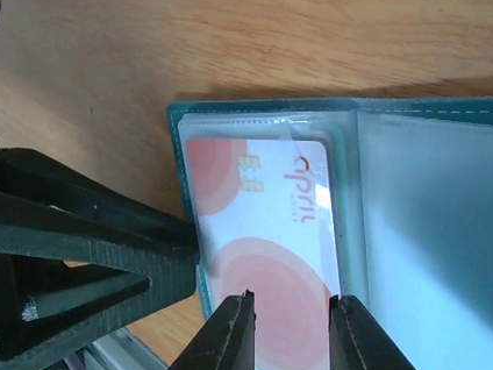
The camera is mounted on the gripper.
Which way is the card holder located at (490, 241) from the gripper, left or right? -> right
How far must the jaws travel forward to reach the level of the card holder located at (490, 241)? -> 10 mm
